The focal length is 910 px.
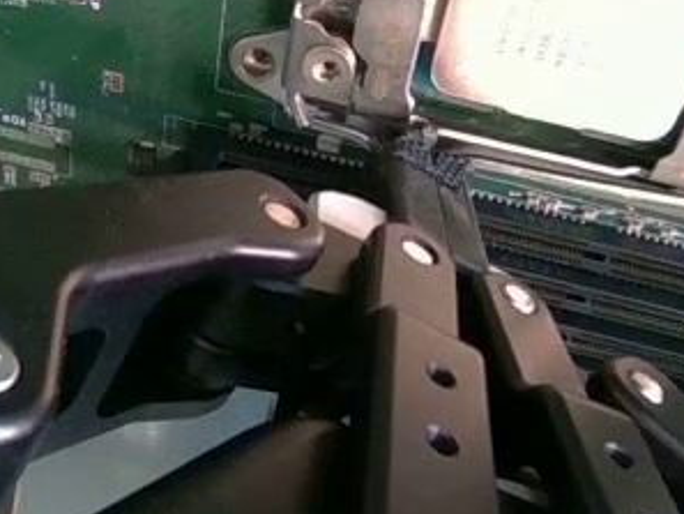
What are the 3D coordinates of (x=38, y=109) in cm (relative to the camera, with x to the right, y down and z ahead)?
(-5.6, -2.7, 16.8)

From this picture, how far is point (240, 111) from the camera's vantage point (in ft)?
0.526

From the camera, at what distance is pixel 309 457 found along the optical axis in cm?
8.5

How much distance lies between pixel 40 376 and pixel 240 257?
34 millimetres

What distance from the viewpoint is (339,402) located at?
0.100 metres

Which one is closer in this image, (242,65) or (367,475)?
(367,475)

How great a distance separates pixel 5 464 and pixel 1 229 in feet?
0.085

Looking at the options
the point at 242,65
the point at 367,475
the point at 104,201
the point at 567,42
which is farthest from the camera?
the point at 242,65

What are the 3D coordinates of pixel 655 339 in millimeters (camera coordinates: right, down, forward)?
(60, 16, 173)

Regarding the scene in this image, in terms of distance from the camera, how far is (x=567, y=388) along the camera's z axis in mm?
111

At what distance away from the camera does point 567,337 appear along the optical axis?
176mm

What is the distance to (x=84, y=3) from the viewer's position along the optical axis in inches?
5.99

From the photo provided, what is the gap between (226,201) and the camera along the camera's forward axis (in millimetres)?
110

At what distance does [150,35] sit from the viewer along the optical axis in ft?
0.504

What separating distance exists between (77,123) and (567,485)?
11.6 centimetres

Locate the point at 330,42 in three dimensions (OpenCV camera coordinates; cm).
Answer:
(-0.2, -3.3, 14.2)

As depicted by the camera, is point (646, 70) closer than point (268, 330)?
No

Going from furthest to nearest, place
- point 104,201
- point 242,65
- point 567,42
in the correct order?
point 242,65
point 567,42
point 104,201

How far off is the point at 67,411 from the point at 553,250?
0.318 feet

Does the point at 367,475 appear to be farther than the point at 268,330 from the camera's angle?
No

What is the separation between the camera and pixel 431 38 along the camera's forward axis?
0.453 ft

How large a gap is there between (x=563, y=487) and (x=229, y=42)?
94 millimetres

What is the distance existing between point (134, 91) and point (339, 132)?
0.038 m
